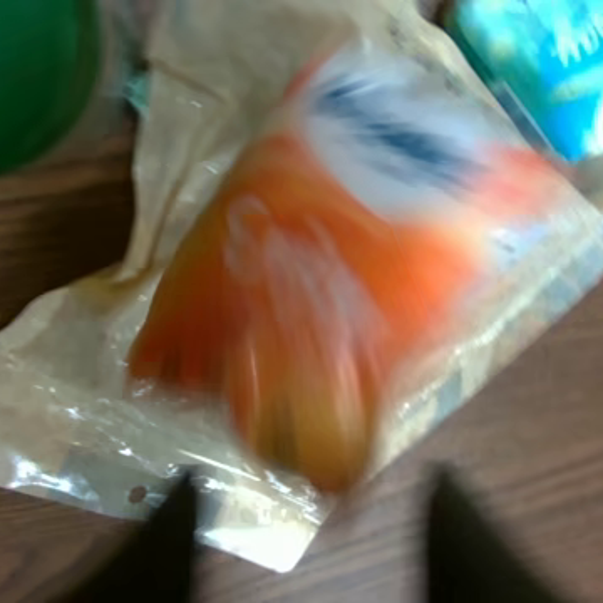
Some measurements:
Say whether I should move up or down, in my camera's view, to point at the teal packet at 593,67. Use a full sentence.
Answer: For the fingers to point right at the teal packet at 593,67, the wrist-cam view says move up.
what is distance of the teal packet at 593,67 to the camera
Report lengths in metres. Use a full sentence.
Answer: The z-distance from the camera to the teal packet at 593,67 is 0.164 m.
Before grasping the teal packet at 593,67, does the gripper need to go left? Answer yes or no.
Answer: no
